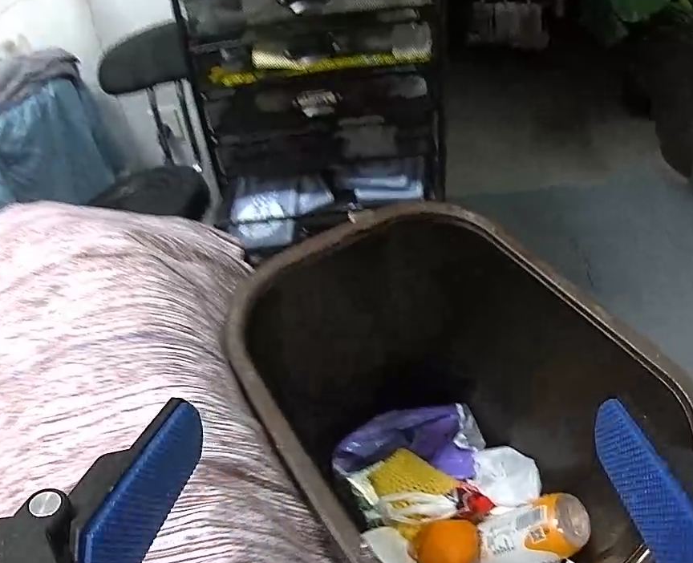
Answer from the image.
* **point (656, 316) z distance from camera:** 104.4 cm
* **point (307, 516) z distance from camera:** 22.3 cm
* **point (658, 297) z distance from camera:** 108.5 cm
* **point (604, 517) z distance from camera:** 32.8 cm
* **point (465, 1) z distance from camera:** 236.9 cm
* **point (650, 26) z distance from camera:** 144.4 cm
